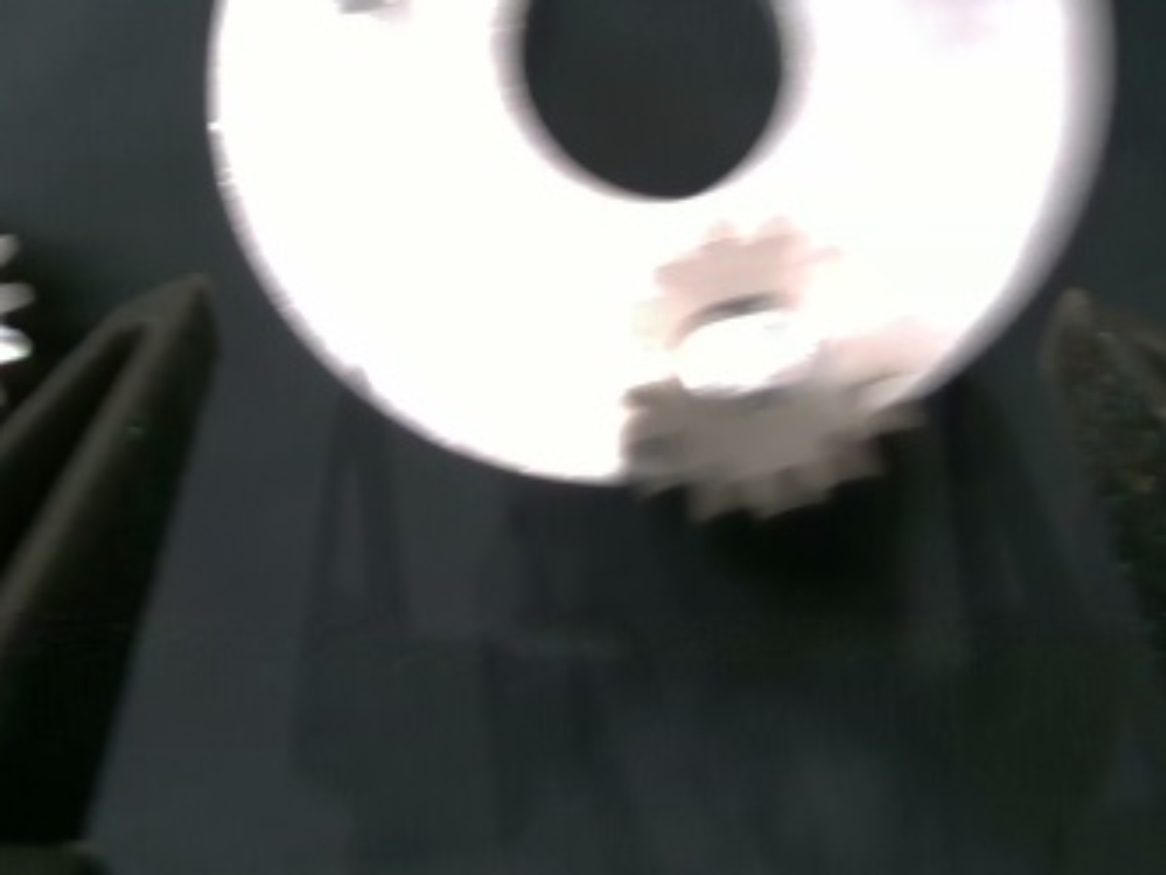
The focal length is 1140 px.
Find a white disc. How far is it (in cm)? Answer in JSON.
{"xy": [456, 260], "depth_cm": 18.0}
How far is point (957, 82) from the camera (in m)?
0.178
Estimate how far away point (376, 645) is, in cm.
18.4
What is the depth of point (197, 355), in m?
0.117
